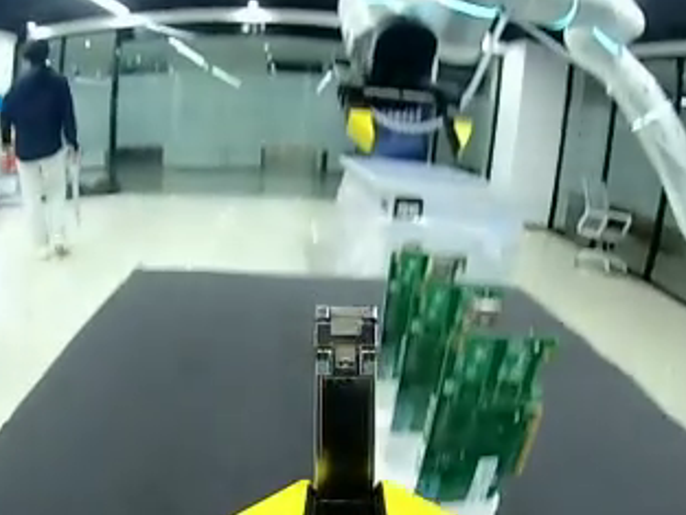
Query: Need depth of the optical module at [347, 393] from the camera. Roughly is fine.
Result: 0.1 m
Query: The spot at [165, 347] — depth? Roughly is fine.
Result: 0.5 m
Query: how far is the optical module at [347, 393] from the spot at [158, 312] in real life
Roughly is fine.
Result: 0.5 m
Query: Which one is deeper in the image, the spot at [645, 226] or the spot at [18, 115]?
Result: the spot at [645, 226]
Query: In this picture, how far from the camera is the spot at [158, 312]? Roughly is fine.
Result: 0.6 m
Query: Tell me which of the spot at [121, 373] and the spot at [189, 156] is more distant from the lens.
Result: the spot at [189, 156]
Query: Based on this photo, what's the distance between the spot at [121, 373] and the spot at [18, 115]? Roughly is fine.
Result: 3.2 m
